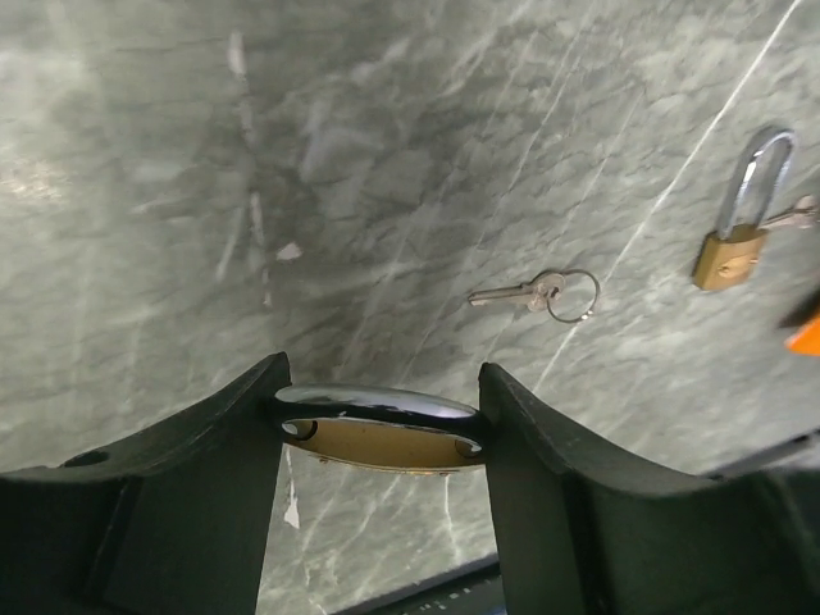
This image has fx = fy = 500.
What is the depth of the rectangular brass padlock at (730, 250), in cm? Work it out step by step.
Actual size ≈ 3.2 cm
Edge pixels: (716, 290), (741, 224)
Size in the image = √((741 - 716)² + (290 - 224)²) = 71 px
Distance = focal length × actual size / size in the image = 500 × 3.2 / 71 = 22.5 cm
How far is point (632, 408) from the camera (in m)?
0.299
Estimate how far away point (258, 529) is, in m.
0.109
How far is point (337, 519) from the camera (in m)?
0.252
